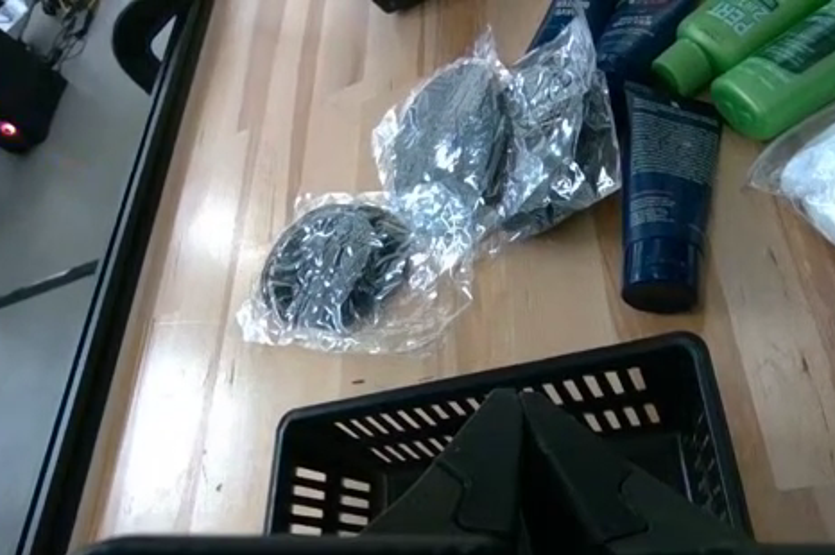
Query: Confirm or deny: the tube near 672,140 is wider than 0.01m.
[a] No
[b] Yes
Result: b
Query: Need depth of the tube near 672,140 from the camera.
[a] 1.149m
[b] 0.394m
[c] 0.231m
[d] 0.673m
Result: c
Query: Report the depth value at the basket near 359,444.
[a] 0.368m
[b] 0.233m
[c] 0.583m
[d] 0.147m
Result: b
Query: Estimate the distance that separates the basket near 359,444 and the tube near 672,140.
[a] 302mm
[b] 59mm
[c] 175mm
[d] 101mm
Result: c
